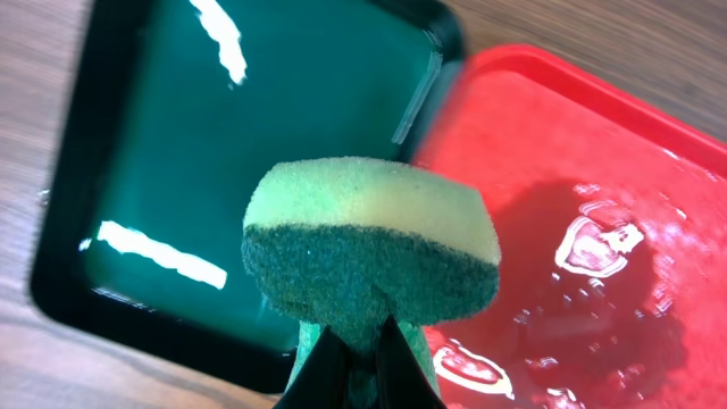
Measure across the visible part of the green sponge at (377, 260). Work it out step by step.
Physical span ≈ 6.0 cm
Opposite edges: (243, 225), (494, 292)
Span in the image = √((494 - 243)² + (292 - 225)²) = 260 px
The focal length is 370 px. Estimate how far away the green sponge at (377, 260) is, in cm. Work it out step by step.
Depth = focal length × physical span / span in the image = 370 × 6.0 / 260 = 8.5 cm
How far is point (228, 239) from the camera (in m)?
0.260
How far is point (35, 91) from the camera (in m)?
0.231
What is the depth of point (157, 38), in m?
0.222
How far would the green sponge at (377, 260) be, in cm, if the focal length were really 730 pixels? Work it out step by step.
Depth = focal length × physical span / span in the image = 730 × 6.0 / 260 = 16.8 cm
